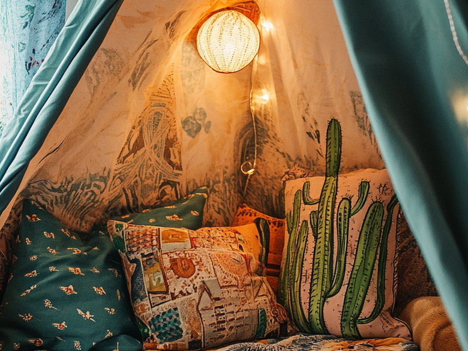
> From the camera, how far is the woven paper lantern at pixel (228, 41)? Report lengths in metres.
1.820 metres
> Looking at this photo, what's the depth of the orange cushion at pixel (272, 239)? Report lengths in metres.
1.865 metres
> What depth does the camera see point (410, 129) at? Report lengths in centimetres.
101.7 centimetres
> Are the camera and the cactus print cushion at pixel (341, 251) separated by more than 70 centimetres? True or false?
True
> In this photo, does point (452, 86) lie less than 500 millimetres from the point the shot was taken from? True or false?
False
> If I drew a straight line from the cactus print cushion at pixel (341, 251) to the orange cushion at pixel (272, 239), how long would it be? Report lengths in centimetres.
23.0 centimetres
